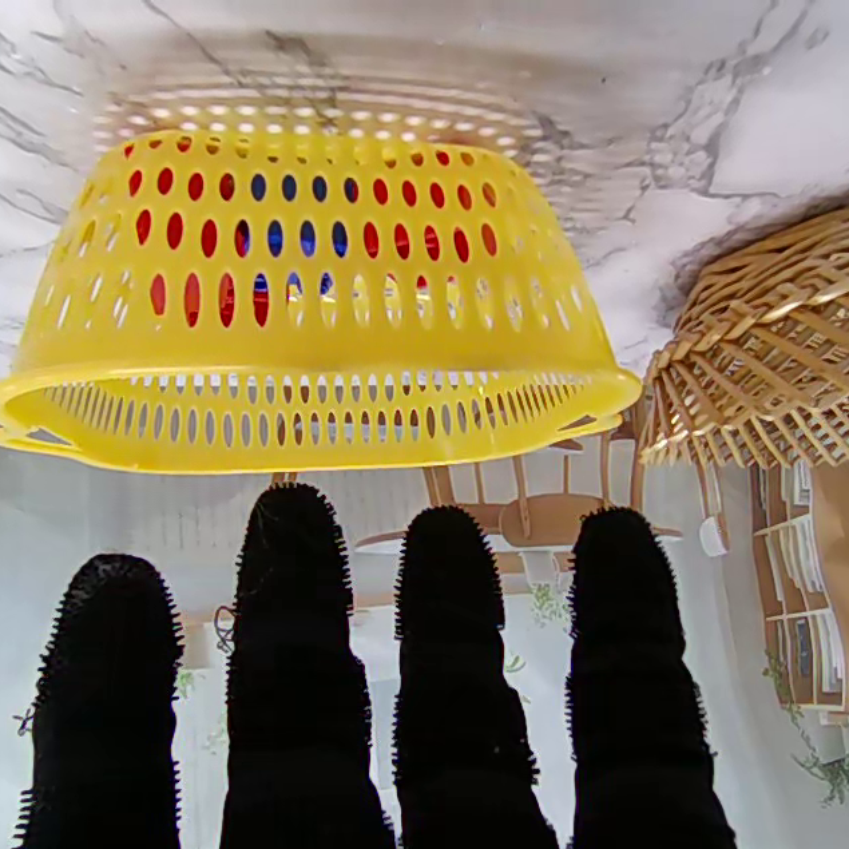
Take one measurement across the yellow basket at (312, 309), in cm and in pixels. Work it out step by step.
Real span: about 12.8 cm
Edge pixels: (32, 302), (592, 302)
Apparent span = 592 - 32 = 560 px
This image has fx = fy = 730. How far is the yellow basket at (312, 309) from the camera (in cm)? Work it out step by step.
Distance = focal length * real span / apparent span = 730 * 12.8 / 560 = 16.7 cm
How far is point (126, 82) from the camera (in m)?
0.162
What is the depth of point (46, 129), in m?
0.177
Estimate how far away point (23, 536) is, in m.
0.605
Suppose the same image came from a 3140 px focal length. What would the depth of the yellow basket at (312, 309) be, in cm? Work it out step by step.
Distance = focal length * real span / apparent span = 3140 * 12.8 / 560 = 71.8 cm
